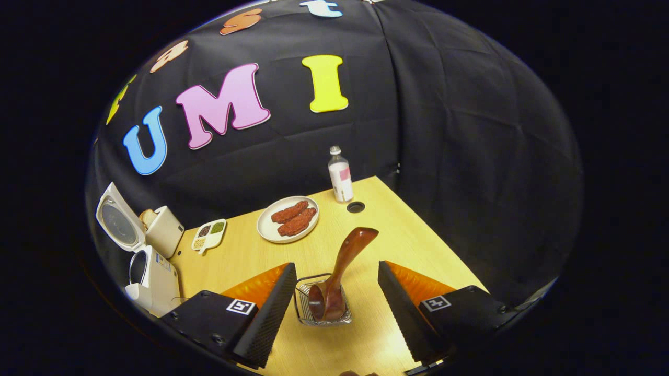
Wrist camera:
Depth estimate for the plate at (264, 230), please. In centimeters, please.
Close to 47.0cm.
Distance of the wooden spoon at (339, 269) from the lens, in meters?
Looks like 0.190m.
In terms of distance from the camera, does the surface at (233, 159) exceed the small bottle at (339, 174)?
Yes.
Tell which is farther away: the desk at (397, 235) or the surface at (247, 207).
Looks like the surface at (247, 207).
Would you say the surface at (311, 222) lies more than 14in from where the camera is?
Yes.
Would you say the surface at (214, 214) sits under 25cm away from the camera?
No.
